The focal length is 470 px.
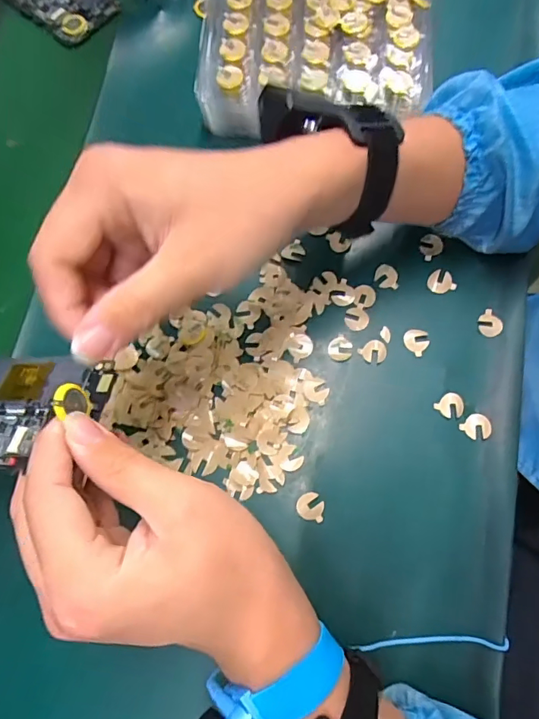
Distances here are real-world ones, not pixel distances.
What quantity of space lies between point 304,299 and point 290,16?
22.3 cm

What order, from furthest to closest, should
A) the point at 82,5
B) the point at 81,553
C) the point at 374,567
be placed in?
the point at 82,5 > the point at 374,567 > the point at 81,553

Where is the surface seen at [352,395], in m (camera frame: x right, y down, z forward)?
(0.059, 0.027, 0.326)

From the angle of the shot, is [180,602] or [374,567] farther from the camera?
[374,567]

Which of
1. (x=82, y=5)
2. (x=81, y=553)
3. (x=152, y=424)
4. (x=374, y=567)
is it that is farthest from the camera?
(x=82, y=5)

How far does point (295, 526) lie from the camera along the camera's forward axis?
0.30 m

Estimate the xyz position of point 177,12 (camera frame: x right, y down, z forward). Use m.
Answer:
(-0.077, -0.298, 0.448)

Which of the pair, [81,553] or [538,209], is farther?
[538,209]

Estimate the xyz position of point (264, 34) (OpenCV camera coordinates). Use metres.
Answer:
(-0.001, -0.242, 0.382)

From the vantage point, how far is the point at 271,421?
322mm

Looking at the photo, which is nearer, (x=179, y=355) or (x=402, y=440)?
(x=402, y=440)

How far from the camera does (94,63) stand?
52.1 cm

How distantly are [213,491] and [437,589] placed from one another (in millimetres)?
175

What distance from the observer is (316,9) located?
0.38 m

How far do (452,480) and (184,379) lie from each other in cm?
19.5

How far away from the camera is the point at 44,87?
53.8cm

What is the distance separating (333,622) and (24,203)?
613 millimetres

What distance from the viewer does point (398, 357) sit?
0.33 metres

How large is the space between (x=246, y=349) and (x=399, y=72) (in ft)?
0.77

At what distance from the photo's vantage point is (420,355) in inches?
12.99

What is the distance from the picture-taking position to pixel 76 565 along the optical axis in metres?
0.18

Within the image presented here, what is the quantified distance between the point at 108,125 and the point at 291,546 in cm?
39.7

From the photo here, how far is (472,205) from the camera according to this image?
29.6 centimetres
